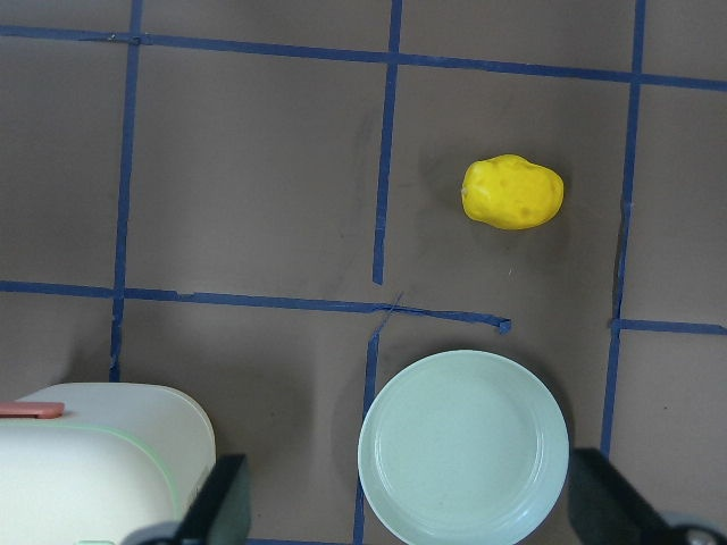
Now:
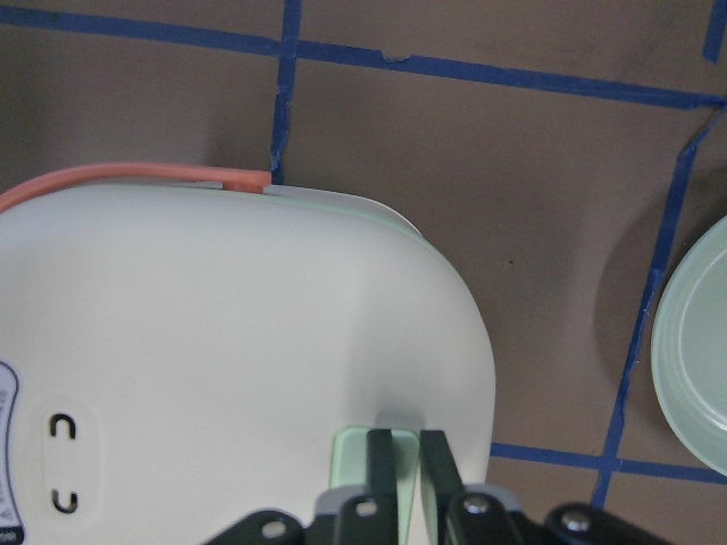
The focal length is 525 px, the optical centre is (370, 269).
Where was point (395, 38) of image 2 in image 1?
[184, 283]
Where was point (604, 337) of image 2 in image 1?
[341, 459]
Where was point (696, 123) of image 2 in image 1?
[376, 320]
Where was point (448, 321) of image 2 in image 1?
[136, 486]
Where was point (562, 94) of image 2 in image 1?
[291, 309]
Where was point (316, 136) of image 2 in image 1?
[139, 344]
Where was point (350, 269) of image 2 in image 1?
[83, 466]
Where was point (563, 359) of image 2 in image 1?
[316, 476]
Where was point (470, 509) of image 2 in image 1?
on the gripper
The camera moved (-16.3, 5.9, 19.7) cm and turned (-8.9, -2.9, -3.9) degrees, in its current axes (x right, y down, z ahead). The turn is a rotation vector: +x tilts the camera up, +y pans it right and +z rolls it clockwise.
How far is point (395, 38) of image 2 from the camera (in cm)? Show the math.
Match in image 1: (184, 283)
Lens distortion: small
Without the rotation = (184, 283) rotated by (8.9, 2.9, 3.9) degrees = (214, 190)
Disparity in x = 214 − 395 = -181 px
Pixels from centre = 214 − 370 = -156 px
Depth = (focal length × move right − pixels from centre × move ahead) ÷ disparity = (525 × (-16.3) − (-156) × 19.7) ÷ (-181) = (-8557.5 − (-3073.2)) ÷ (-181) = -5484.3 ÷ (-181) = 30.3 cm
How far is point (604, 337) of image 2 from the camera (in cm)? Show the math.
Match in image 1: (341, 459)
Lens distortion: small
Without the rotation = (341, 459) rotated by (8.9, 2.9, 3.9) degrees = (359, 369)
Disparity in x = 359 − 604 = -245 px
Pixels from centre = 359 − 370 = -11 px
Depth = (focal length × move right − pixels from centre × move ahead) ÷ disparity = (525 × (-16.3) − (-11) × 19.7) ÷ (-245) = (-8557.5 − (-216.7)) ÷ (-245) = -8340.8 ÷ (-245) = 34.0 cm
